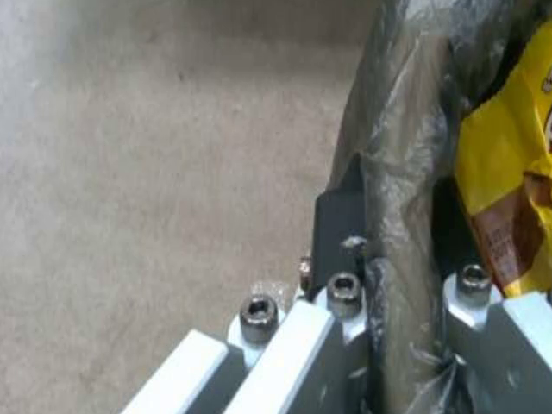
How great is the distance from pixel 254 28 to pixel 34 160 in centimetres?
36.7

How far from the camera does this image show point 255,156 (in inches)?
23.24

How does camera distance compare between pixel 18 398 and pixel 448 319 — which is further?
pixel 18 398

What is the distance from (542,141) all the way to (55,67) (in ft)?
2.55

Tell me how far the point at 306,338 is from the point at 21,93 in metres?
0.80

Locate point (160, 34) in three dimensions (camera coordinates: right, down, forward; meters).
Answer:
(-0.195, -0.221, 0.735)

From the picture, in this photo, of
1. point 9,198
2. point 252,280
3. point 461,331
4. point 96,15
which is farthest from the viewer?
point 96,15

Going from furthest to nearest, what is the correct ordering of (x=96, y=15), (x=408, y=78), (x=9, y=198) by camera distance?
(x=96, y=15) > (x=9, y=198) > (x=408, y=78)

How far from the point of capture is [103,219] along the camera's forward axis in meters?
0.60

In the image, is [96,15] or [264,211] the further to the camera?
[96,15]

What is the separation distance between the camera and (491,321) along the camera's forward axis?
0.09 meters

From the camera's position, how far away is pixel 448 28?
4.46 inches

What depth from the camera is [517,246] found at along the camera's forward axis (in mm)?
160

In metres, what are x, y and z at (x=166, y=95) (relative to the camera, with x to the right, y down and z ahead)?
(-0.169, -0.130, 0.670)

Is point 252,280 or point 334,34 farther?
point 334,34

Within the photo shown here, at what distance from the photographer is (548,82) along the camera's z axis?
0.509ft

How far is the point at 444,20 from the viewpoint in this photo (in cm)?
11.4

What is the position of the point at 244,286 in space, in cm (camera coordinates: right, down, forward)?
(-3.7, 7.2, 51.7)

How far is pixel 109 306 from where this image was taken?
0.54 m

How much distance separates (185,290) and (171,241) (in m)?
0.06

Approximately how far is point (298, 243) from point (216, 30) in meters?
0.34

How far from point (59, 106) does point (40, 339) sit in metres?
0.30

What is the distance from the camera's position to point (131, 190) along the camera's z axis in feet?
2.00
